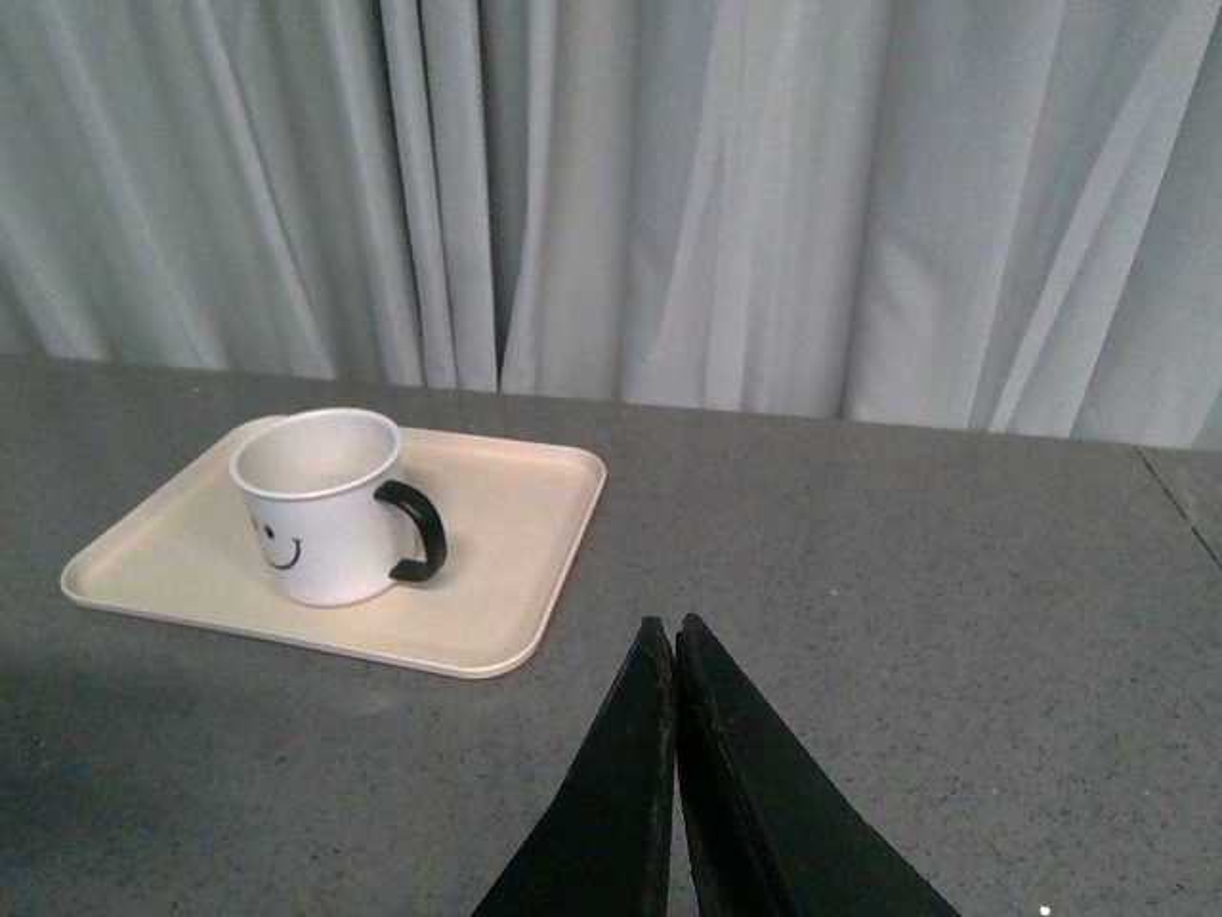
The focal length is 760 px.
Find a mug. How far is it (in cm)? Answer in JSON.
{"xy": [316, 507], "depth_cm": 40.0}
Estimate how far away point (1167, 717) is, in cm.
38.0
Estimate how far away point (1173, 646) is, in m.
0.420
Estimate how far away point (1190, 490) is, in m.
0.553
